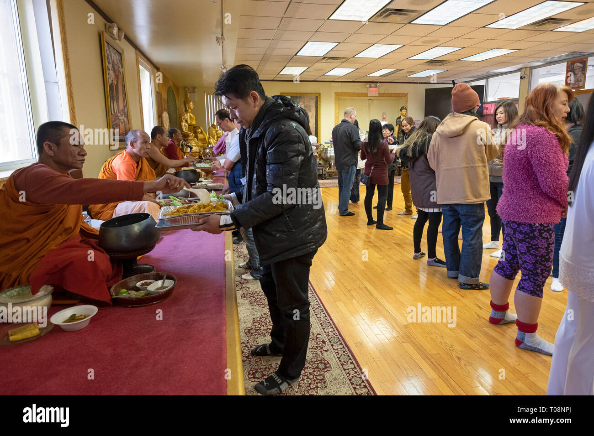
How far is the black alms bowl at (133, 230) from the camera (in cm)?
178.5
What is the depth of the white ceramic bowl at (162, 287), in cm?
175.2
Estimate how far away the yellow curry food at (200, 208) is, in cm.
215.4
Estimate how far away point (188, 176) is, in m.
4.070
